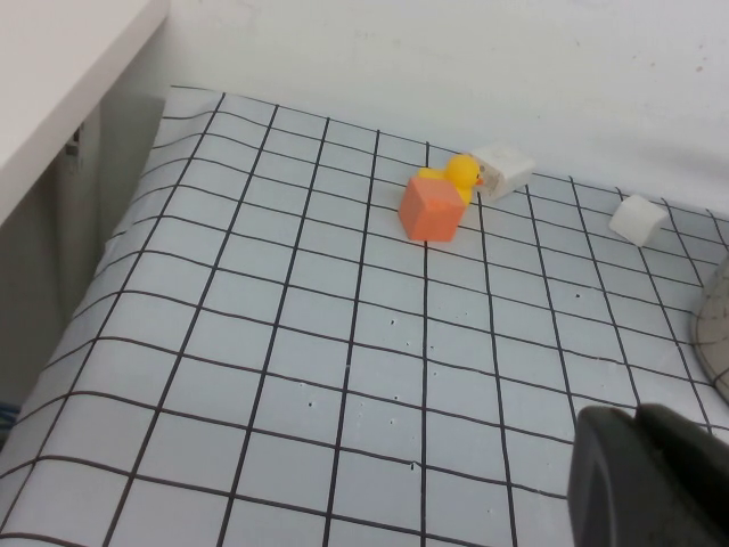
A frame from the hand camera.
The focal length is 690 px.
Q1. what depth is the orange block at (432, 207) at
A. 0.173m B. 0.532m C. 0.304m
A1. B

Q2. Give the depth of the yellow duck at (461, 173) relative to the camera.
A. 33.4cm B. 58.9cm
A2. B

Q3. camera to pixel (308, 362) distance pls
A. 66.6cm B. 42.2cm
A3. B

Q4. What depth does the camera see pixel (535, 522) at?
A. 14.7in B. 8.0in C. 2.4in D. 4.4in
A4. A

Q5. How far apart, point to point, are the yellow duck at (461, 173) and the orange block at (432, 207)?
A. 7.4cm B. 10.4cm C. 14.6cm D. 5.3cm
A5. A

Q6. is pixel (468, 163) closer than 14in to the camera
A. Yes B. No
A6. B

